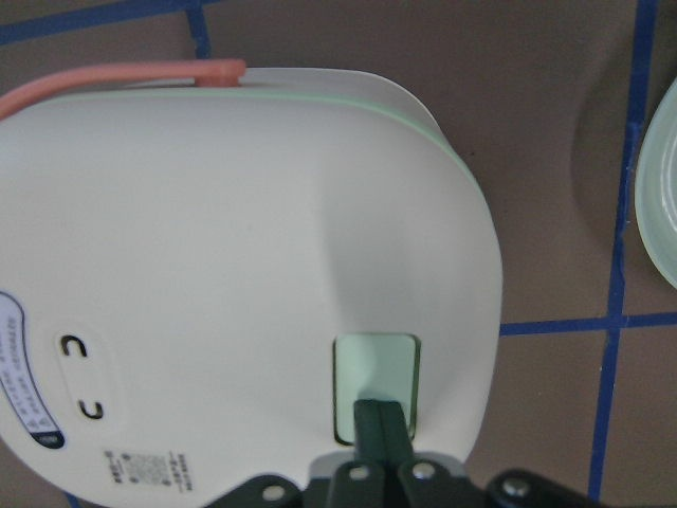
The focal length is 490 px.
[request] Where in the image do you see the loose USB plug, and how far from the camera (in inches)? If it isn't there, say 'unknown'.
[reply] unknown
